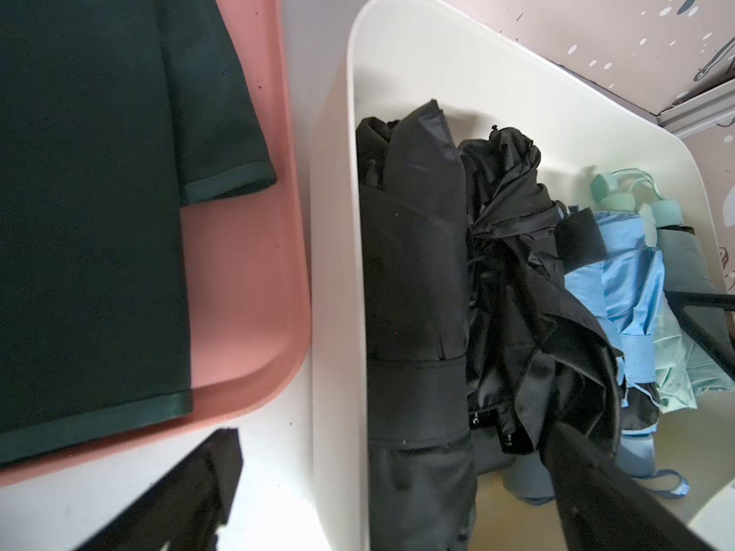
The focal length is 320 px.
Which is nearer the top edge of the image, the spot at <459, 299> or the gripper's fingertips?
the spot at <459, 299>
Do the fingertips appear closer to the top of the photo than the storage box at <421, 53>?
no
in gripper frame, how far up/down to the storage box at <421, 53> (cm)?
up: 10.1
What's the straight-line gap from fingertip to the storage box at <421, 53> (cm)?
16.8
